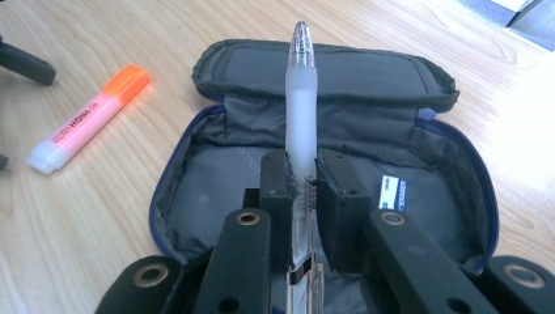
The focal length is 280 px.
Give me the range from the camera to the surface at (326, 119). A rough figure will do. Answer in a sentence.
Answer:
Measured from the camera, the surface at (326, 119) is 229mm away.
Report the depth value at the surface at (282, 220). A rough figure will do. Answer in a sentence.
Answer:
Seen from the camera, the surface at (282, 220) lies at a depth of 75mm.
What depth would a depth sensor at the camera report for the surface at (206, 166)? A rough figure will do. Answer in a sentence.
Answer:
From where the picture was taken, the surface at (206, 166) is about 213mm away.
